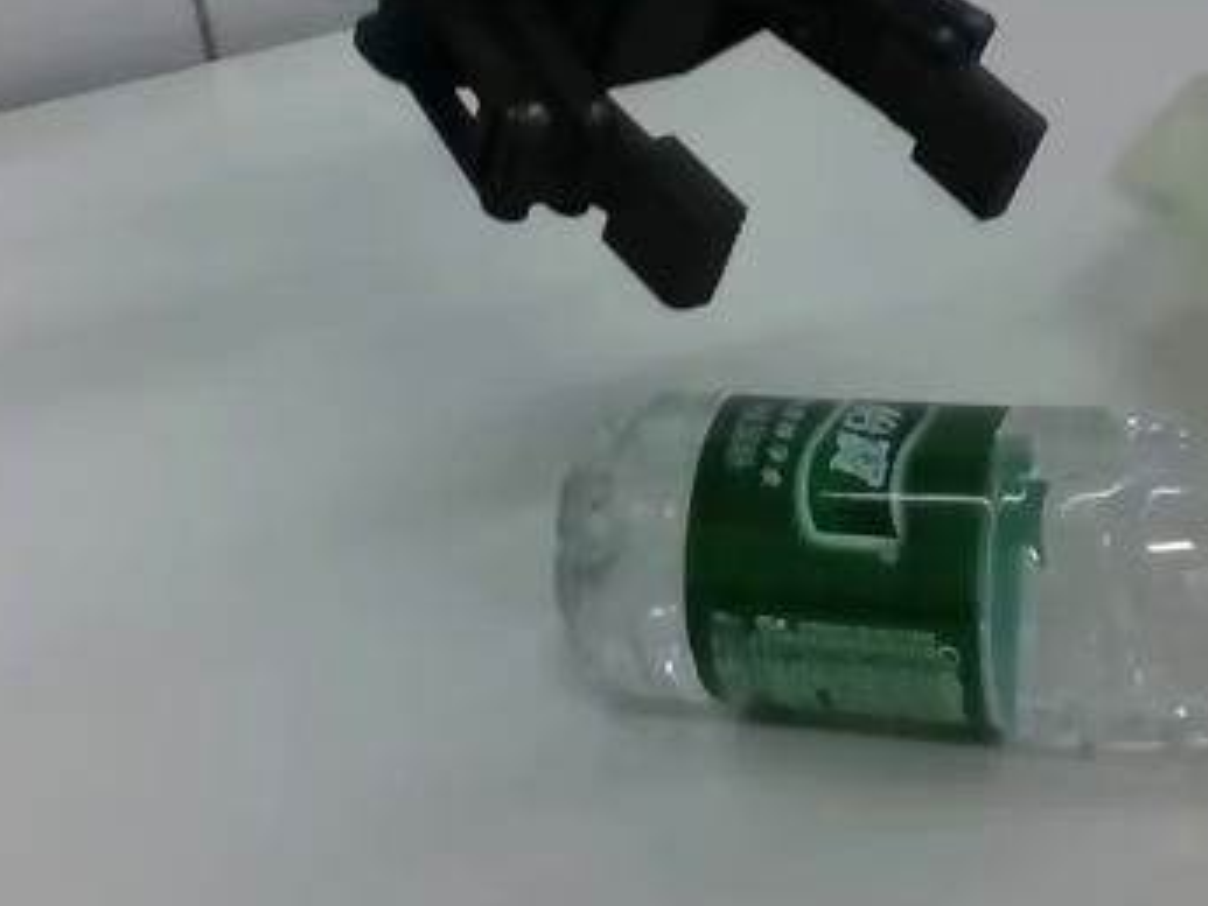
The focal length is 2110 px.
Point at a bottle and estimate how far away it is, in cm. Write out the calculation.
Position in the image: (1076, 578)
Edges: (1065, 747), (1081, 412)
Size in pixels = √((1081 - 1065)² + (747 - 412)²) = 335 px
Real size ≈ 6.0 cm
Depth = focal length × real size / size in pixels = 2110 × 6.0 / 335 = 37.8 cm
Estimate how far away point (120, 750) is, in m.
0.438
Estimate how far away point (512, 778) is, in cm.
41.0
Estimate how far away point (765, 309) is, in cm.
58.1
